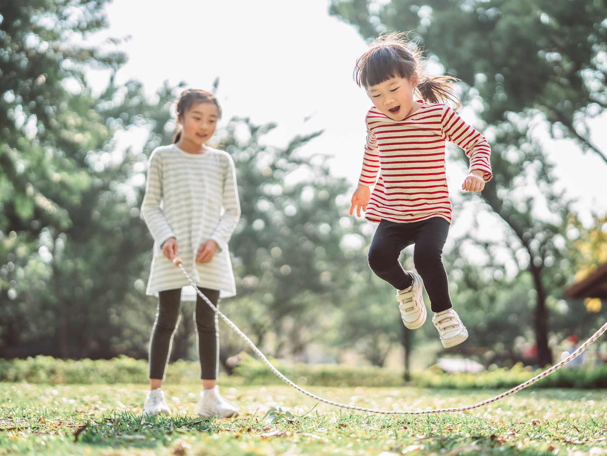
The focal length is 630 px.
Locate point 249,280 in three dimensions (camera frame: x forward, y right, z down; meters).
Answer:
(27.41, -2.35, 2.29)

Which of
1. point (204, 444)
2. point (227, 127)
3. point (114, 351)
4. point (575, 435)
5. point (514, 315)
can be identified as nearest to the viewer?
point (204, 444)

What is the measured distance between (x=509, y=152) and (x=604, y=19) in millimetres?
5455

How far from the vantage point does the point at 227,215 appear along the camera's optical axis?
491cm

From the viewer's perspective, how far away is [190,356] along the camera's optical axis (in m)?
40.2

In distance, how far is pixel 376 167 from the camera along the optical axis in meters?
4.46

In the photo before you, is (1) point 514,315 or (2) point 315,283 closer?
(2) point 315,283

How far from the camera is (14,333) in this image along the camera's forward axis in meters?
30.2

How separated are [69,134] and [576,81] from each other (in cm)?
1227

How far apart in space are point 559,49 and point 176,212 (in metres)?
13.5

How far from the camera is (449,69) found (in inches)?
675

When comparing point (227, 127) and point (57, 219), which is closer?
point (57, 219)

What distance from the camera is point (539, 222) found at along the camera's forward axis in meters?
19.9

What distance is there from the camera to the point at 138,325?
32012 millimetres

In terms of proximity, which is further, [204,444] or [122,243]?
[122,243]

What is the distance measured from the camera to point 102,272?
79.1ft

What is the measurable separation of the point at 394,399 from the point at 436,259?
4.52 meters

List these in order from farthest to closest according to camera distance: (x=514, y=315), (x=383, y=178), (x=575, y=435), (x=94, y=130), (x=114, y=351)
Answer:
1. (x=514, y=315)
2. (x=114, y=351)
3. (x=94, y=130)
4. (x=383, y=178)
5. (x=575, y=435)

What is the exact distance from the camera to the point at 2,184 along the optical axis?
13.3 meters

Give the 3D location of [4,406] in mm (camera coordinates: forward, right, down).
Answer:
(4684, -2213, 1319)

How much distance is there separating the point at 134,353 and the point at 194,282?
2238cm

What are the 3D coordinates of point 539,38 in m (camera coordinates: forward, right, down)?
(15.15, 5.73, -4.58)

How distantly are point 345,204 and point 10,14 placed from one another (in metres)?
18.4
